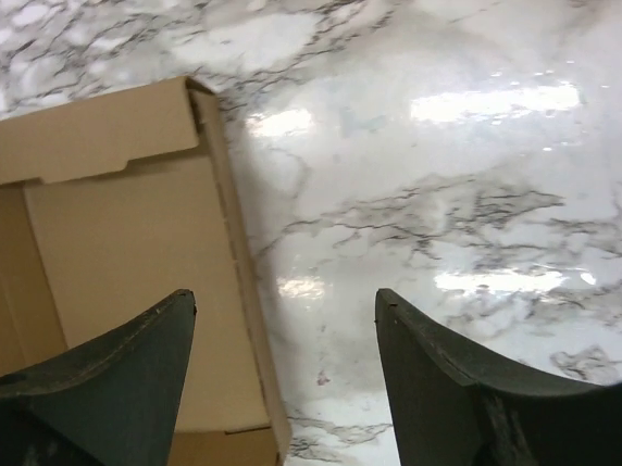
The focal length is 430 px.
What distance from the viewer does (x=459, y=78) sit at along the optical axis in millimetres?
203

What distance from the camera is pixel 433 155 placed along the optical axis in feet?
0.691

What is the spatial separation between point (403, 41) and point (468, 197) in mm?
80

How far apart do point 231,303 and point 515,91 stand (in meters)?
0.180

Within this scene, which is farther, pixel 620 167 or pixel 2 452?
pixel 620 167

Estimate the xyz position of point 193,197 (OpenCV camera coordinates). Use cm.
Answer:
(-6.5, -2.0, 23.4)

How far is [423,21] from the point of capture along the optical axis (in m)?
0.201

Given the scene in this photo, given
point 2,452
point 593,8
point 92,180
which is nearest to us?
point 2,452

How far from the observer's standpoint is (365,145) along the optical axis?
0.215m

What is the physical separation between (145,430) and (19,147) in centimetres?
17.9

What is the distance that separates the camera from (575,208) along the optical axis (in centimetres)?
20.4

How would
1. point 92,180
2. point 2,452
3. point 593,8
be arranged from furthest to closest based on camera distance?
1. point 92,180
2. point 593,8
3. point 2,452

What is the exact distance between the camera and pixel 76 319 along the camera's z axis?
0.851 feet

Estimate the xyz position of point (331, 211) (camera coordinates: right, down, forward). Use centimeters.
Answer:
(1.0, -1.1, 22.3)

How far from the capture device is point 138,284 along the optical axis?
9.79 inches

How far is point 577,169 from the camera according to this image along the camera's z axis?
0.201 m

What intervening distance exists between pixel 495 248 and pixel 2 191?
0.881ft

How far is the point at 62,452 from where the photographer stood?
0.065 metres

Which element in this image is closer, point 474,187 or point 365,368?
point 474,187

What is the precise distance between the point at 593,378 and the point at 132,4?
0.306m

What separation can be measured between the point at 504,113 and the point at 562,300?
0.317 feet

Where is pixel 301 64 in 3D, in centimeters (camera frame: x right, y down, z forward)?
(-0.5, -8.3, 21.3)

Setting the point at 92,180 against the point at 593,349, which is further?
the point at 92,180
